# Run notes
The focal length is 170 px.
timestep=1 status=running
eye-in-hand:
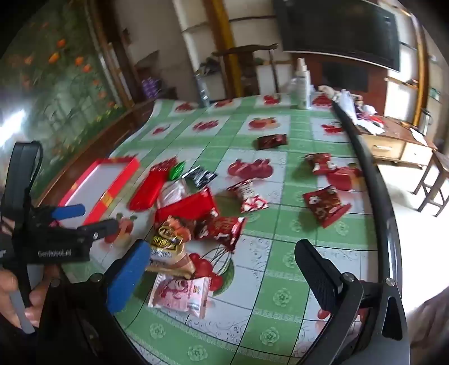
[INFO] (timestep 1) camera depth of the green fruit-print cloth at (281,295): 16.1 cm
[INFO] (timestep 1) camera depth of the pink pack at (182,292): 16.8 cm
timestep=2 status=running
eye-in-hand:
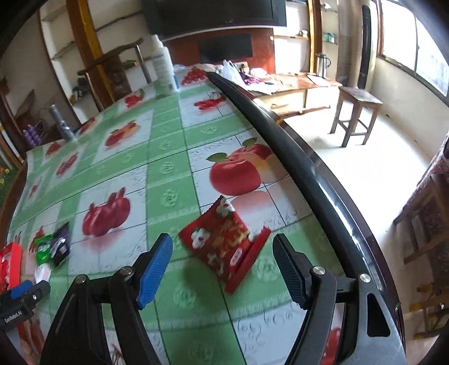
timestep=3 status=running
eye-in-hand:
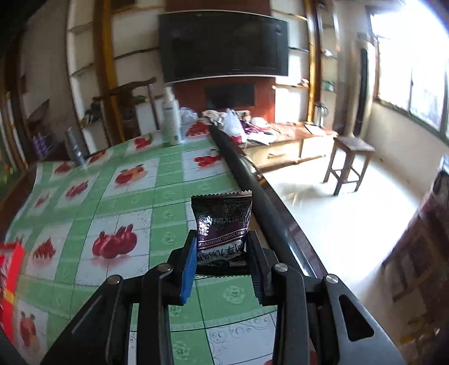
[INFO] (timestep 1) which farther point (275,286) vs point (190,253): point (190,253)
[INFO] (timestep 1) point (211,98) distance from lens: 155.0 cm
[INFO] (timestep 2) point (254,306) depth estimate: 10.5 cm
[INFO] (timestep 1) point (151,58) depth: 131.4 cm
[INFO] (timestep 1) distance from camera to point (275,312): 14.7 cm
